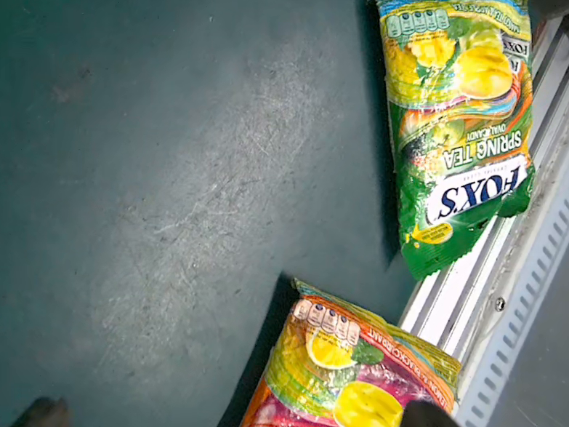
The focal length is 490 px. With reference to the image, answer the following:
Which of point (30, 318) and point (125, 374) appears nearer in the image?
point (30, 318)

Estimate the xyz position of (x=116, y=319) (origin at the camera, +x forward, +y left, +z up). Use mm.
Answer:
(244, 85, -49)

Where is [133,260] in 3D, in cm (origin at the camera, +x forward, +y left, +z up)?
(24.4, 7.7, -2.2)

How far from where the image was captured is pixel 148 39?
0.229 m

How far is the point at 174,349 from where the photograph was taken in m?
0.265

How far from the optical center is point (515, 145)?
0.341m

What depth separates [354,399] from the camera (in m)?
0.290

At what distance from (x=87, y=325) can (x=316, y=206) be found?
5.62 inches

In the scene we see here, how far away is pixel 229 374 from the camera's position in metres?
0.286

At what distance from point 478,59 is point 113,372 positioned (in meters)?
0.274

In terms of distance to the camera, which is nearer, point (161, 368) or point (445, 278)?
point (161, 368)

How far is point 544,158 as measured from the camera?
414mm

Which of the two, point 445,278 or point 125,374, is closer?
point 125,374

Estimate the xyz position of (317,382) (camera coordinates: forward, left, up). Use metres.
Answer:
(0.280, -0.016, -0.084)

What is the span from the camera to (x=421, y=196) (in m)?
0.314

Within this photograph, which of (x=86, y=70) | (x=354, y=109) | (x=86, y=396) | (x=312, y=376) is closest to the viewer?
(x=86, y=70)

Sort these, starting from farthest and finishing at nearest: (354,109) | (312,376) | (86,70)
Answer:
(354,109) → (312,376) → (86,70)

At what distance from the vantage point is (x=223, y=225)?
268 millimetres

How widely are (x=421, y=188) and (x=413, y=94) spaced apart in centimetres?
5.4

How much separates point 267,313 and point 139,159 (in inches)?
4.54

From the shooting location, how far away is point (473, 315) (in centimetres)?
39.5

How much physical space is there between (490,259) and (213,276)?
0.232 m
